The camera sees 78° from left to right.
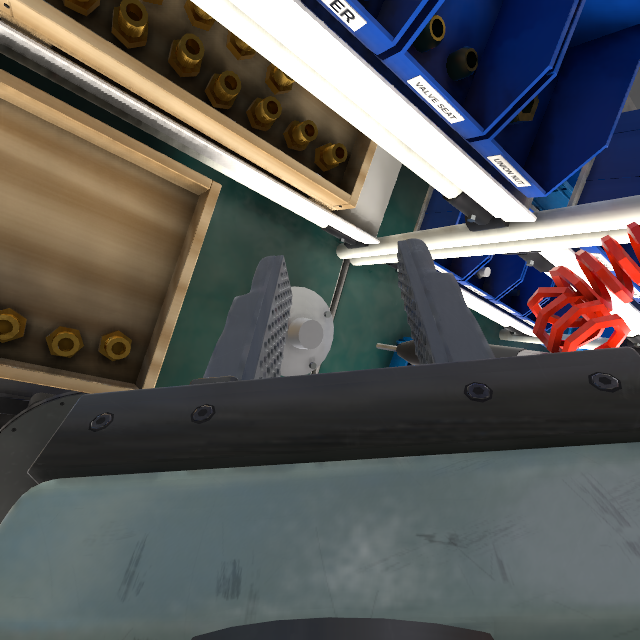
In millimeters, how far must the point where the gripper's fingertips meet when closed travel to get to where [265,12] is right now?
204

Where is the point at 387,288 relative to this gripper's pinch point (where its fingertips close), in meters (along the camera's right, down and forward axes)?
(0.124, -0.041, 0.617)

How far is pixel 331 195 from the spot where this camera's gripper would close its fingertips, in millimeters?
357

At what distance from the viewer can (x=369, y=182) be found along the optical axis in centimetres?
58.7

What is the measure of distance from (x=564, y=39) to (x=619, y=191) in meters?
0.216

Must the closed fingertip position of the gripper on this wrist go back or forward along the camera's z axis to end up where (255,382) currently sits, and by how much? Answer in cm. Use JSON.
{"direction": "back", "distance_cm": 8.2}

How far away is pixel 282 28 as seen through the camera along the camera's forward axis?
263mm

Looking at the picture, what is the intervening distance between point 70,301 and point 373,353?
516 mm

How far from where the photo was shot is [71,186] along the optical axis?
0.410 meters

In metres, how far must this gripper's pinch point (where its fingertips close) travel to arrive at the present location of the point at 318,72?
0.212

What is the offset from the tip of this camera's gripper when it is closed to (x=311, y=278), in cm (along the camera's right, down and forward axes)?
(-2.4, -5.0, 51.7)

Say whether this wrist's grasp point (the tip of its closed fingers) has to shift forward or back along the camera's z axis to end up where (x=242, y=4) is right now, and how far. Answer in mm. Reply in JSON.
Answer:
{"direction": "forward", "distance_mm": 93}

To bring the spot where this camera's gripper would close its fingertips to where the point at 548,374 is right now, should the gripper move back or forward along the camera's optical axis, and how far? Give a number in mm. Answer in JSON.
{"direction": "back", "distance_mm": 92}

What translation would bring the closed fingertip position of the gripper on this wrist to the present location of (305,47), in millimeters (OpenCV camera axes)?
(-19, -167, 111)

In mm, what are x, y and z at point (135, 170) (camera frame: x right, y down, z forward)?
(-206, -167, 442)

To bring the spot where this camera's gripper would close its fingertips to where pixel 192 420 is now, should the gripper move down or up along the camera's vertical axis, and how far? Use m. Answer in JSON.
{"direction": "down", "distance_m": 0.040}

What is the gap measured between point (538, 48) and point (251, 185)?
35.1 cm

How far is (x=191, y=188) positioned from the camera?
1.527ft

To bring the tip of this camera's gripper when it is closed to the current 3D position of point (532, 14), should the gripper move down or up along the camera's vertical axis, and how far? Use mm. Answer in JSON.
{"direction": "up", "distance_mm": 213}

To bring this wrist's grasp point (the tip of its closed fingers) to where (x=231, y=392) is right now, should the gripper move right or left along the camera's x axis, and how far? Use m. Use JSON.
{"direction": "left", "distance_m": 0.027}
